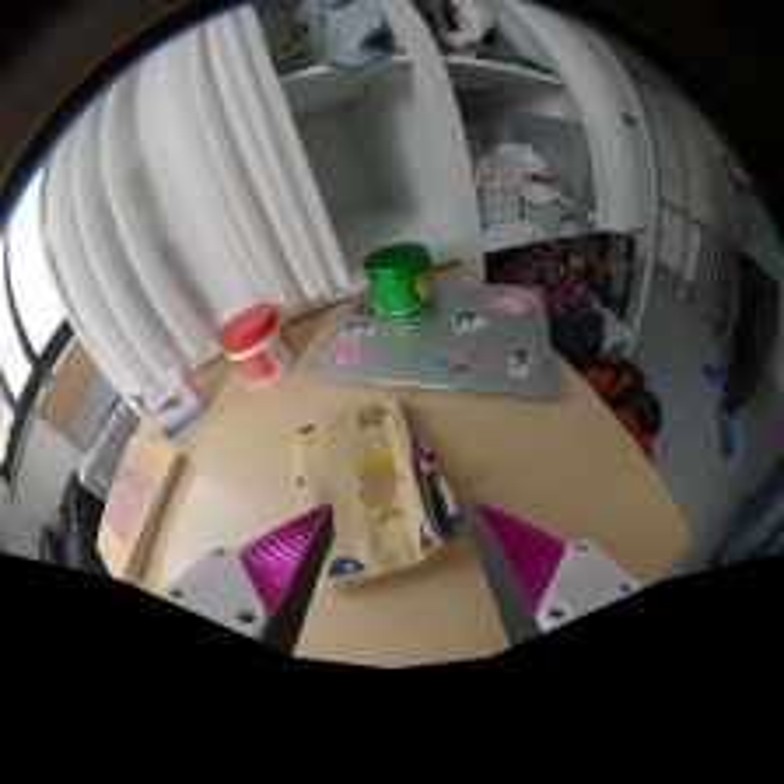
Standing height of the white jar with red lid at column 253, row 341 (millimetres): 87
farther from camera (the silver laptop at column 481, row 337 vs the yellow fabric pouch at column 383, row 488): silver laptop
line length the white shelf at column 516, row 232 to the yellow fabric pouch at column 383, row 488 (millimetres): 556
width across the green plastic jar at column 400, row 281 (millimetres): 88
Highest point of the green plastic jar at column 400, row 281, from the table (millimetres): 100
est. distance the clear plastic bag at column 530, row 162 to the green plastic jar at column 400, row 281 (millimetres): 470
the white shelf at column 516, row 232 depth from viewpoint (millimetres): 531
